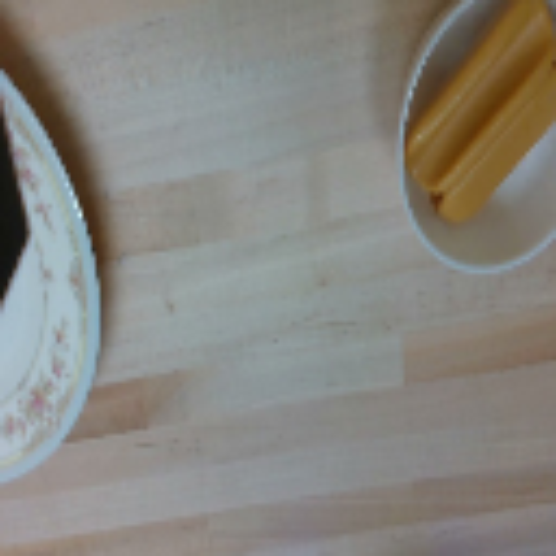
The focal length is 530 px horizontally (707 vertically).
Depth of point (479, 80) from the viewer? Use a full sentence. Point (479, 80) appears at a camera distance of 0.293 metres.
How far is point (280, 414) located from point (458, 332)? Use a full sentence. The distance of point (280, 414) from point (458, 332) is about 0.125 metres.
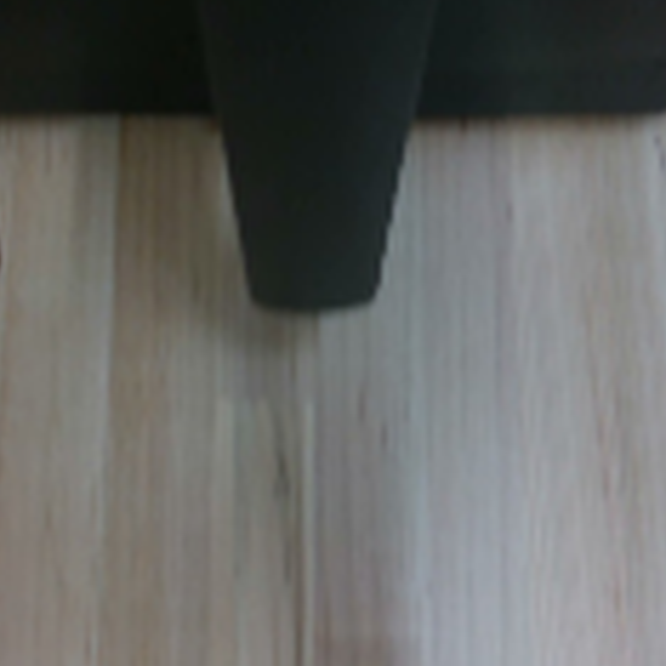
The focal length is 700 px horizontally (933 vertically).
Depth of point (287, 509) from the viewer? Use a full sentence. Point (287, 509) appears at a camera distance of 0.212 metres.
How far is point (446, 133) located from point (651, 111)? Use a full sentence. The distance of point (446, 133) from point (651, 111) is about 0.066 metres.
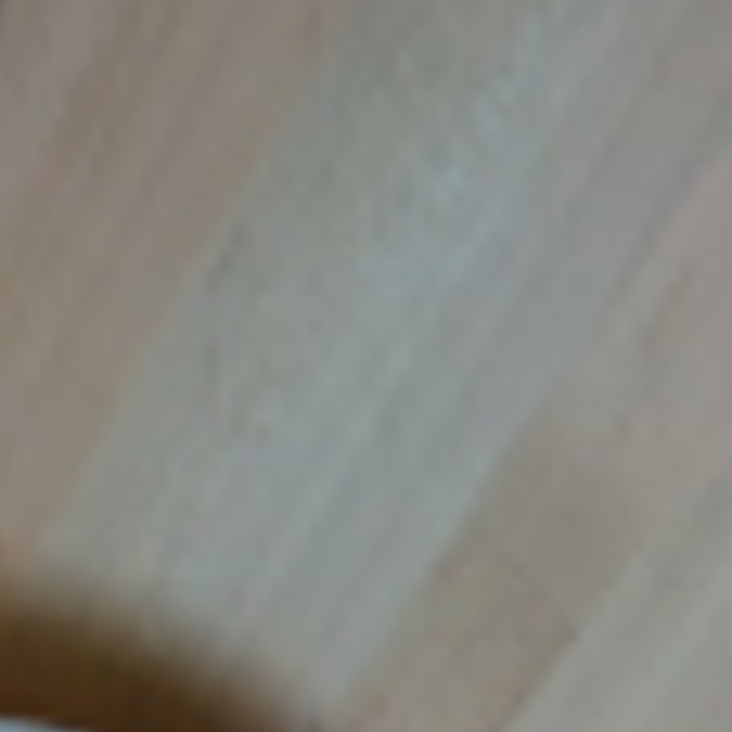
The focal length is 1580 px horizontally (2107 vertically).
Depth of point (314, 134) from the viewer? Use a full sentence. Point (314, 134) appears at a camera distance of 0.309 metres.
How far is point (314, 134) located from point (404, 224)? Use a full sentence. The distance of point (314, 134) from point (404, 224) is about 0.022 metres.
